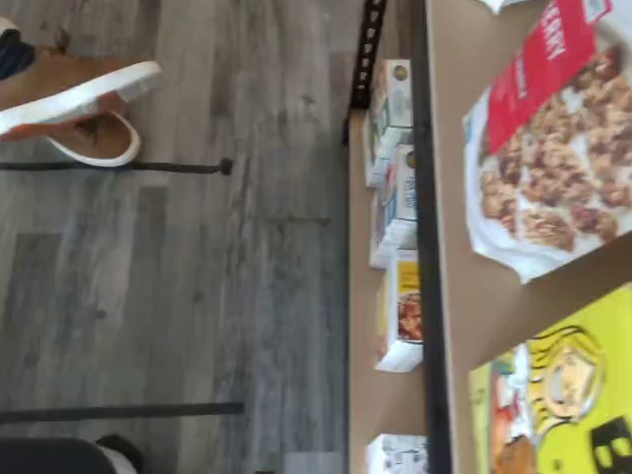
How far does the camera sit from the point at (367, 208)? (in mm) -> 1092
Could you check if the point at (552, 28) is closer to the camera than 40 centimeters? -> Yes.
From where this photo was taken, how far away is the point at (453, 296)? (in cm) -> 34.8
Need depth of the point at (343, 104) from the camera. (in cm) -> 127.6
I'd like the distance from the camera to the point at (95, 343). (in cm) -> 105.3
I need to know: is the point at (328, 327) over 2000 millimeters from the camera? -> No.
